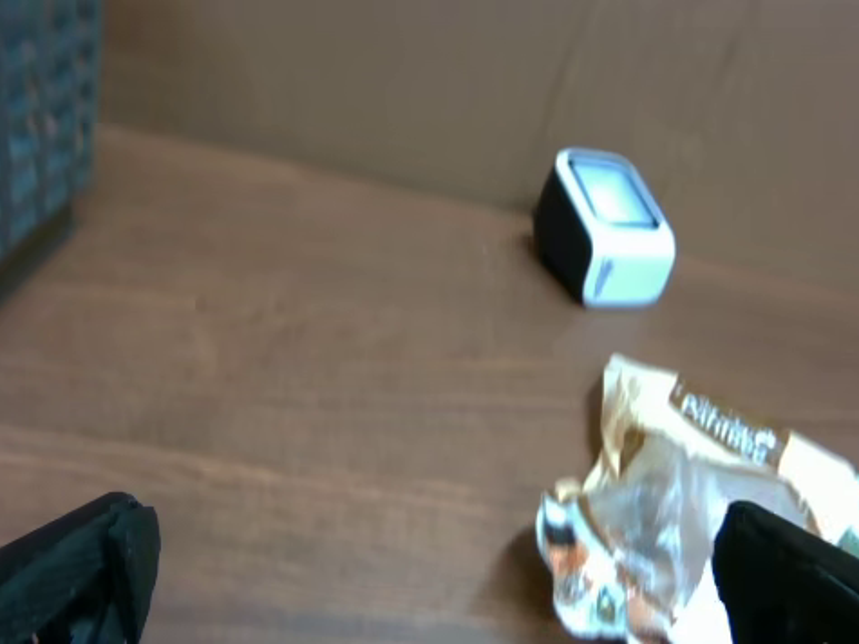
Q1. Please estimate the fingertips' distance from the snack bag near x=693, y=456.
A1. 24.7 cm

